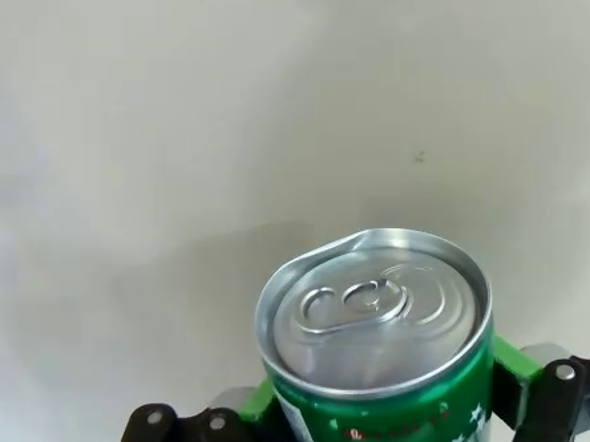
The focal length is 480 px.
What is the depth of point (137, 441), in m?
0.093
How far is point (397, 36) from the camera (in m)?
0.128
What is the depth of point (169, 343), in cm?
17.1
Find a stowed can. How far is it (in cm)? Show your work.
Position in the image: (376, 321)
Edge pixels: (265, 364), (492, 355)
Size in the image = sqrt((492 - 265)**2 + (364 - 355)**2) = 227 px
True size ~ 5.2 cm
Distance = focal length * true size / size in the image = 480 * 5.2 / 227 = 11.0 cm
